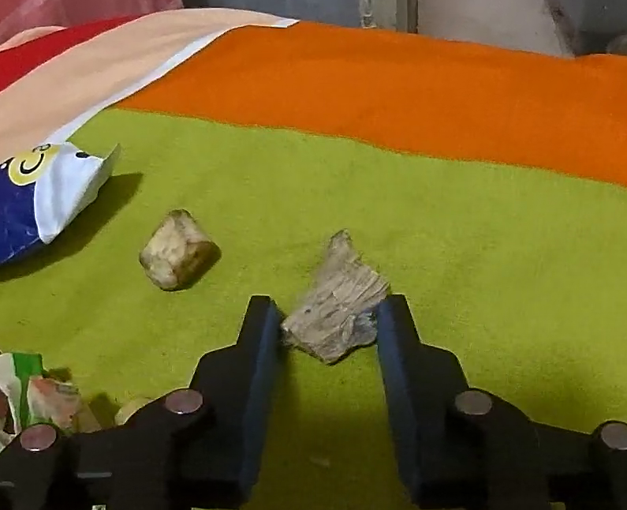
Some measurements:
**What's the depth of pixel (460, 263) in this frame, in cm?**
12.4 cm.

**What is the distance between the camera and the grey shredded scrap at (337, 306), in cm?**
12.1 cm.

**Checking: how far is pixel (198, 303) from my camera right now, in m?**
0.132 m.

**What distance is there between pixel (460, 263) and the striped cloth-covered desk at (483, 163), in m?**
0.035 m.

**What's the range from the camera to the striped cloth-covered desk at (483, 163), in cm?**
13.8 cm.

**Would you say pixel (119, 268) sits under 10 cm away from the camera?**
No.

